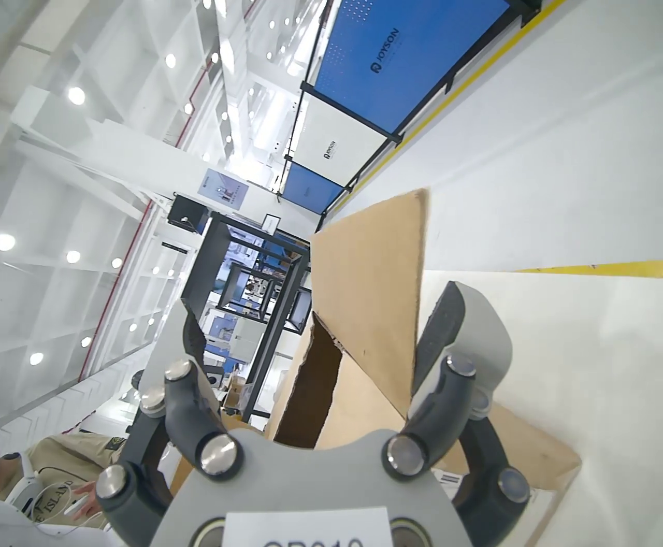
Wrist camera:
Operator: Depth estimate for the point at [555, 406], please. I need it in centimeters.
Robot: about 18.6cm
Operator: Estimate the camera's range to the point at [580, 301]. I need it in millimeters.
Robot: about 195mm
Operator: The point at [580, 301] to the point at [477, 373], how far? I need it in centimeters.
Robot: about 20.7cm
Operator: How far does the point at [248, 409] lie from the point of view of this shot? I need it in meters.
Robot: about 0.854m
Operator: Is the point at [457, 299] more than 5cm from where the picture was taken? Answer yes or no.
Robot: yes
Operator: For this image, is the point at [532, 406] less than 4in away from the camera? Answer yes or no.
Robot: no
